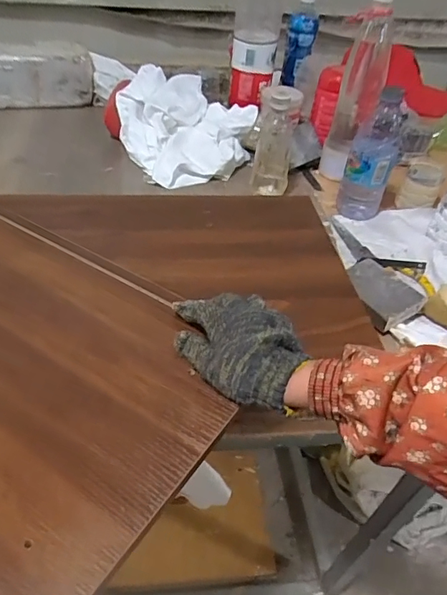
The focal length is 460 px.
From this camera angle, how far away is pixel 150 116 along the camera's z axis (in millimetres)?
847

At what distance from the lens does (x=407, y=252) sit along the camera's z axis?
0.728 meters

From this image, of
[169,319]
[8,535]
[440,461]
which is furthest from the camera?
[169,319]

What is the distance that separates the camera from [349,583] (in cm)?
104.7

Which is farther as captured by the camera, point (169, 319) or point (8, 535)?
point (169, 319)

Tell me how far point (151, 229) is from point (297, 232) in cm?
19.3

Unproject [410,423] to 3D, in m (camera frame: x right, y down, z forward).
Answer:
(0.131, 0.090, 0.324)

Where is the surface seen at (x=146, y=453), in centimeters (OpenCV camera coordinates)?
(-6.1, 12.4, 35.1)

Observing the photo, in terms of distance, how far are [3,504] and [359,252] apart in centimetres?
57.4

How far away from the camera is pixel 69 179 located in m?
0.822

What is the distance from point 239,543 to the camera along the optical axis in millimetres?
1109

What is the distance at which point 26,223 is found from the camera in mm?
570

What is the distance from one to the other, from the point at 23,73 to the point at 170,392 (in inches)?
32.44

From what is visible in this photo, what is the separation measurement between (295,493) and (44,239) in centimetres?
102.4

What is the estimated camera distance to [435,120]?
1.120 metres

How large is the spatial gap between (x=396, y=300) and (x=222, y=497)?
0.728 metres

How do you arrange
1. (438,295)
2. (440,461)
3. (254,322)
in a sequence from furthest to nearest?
(438,295)
(254,322)
(440,461)

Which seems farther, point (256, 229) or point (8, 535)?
point (256, 229)

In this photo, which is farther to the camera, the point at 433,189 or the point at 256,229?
the point at 433,189

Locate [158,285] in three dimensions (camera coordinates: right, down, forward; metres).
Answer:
(-0.072, -0.012, 0.506)

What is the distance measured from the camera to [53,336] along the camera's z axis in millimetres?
433

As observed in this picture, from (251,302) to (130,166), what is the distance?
0.505m

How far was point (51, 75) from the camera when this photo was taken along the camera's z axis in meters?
0.946
